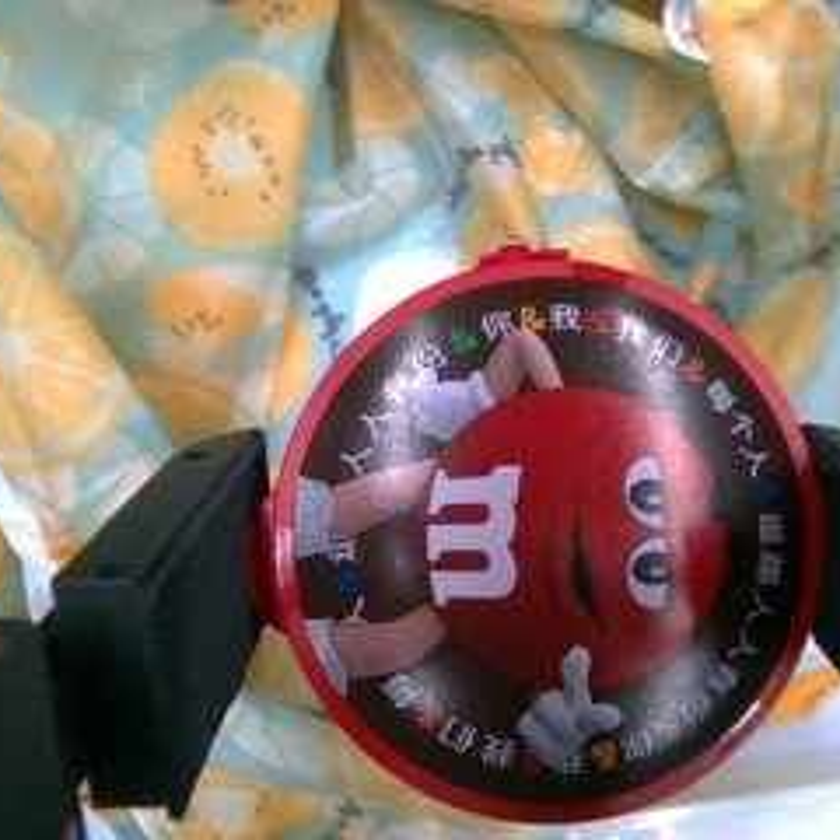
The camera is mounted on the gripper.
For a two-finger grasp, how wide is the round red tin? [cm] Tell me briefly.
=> The round red tin: about 6.3 cm.
